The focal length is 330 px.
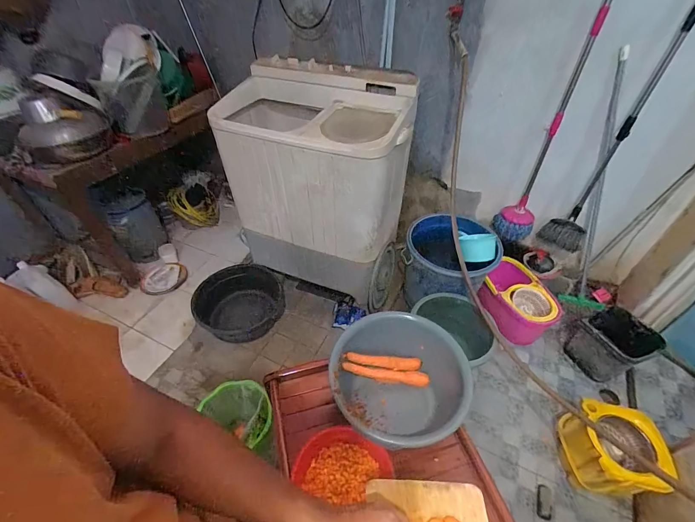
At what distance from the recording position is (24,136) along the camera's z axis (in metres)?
1.225

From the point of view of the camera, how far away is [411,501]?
512 millimetres

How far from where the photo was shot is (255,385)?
1.206 meters

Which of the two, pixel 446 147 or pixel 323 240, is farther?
pixel 446 147

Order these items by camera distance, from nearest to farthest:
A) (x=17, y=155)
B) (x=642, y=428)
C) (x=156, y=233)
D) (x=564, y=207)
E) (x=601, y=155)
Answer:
(x=642, y=428) < (x=17, y=155) < (x=601, y=155) < (x=564, y=207) < (x=156, y=233)

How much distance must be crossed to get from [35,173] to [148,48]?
26.59 inches

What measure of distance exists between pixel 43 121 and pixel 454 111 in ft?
5.875

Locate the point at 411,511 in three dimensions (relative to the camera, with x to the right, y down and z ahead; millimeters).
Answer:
(97, 379, 502)

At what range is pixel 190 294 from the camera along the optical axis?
5.716 ft

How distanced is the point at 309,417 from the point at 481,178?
1.594 m

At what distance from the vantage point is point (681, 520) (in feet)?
3.189

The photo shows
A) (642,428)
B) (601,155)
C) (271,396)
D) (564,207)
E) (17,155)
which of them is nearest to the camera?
(271,396)

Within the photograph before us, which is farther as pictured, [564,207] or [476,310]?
[564,207]

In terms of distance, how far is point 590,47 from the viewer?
4.267ft

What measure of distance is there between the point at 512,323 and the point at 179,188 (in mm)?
2047

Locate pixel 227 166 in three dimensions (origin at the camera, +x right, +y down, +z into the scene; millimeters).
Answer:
(-489, -382, 1350)

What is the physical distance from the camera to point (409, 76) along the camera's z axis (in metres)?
1.242

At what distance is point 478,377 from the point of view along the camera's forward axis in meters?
1.488

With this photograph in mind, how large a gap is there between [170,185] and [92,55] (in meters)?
0.891

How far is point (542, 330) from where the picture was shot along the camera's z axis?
1569mm

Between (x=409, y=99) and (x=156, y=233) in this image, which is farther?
(x=156, y=233)

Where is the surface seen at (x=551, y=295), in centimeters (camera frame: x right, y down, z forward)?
(98.5, 16.5, 160.2)

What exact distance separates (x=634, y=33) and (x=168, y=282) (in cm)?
230.0
